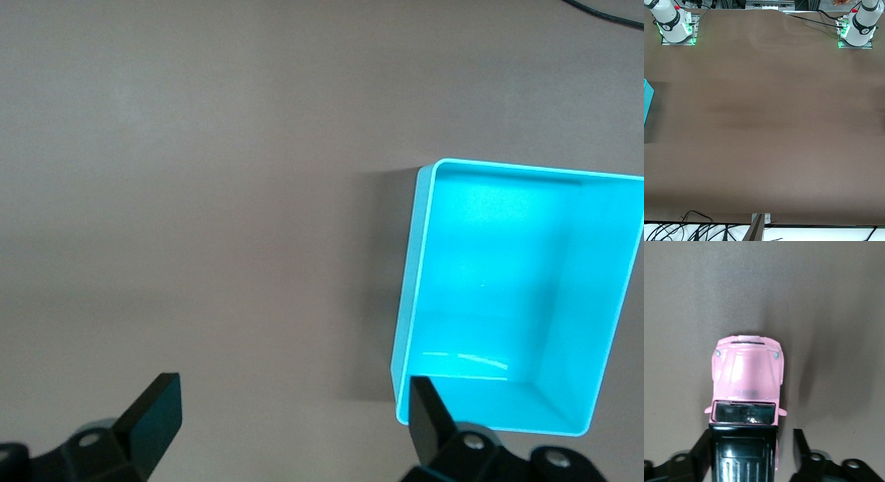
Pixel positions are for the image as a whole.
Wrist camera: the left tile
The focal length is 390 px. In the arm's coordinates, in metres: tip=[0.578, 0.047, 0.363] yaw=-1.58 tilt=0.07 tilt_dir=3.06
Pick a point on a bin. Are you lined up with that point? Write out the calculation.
Bin: at (419, 271)
Going straight down, the gripper lands at: (314, 236)
Gap right in the image ≈ 0.115 m
Gap up in the image ≈ -0.022 m
Image right, in the arm's axes = (cos(yaw), sin(yaw)) = (cos(-1.58), sin(-1.58)) = (-0.009, -1.000)
Image up, in the arm's axes = (-sin(yaw), cos(yaw)) = (1.000, -0.009)
Move = gap right × image right + gap up × image up = 0.115 × (-0.009, -1.000) + (-0.022) × (1.000, -0.009) = (-0.023, -0.115) m
New position = tip + move = (0.578, 0.047) + (-0.023, -0.115) = (0.555, -0.068) m
Length of the move = √((-0.023)² + (-0.115)²) = 0.117 m
Lined up (within 0.02 m)? 0.117 ≥ 0.02, so no
